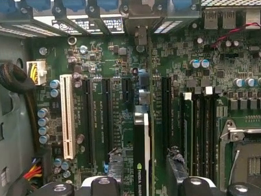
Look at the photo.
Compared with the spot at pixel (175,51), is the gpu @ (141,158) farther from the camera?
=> no
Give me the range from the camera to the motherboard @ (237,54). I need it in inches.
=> 10 inches
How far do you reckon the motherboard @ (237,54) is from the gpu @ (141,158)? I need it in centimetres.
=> 15 centimetres
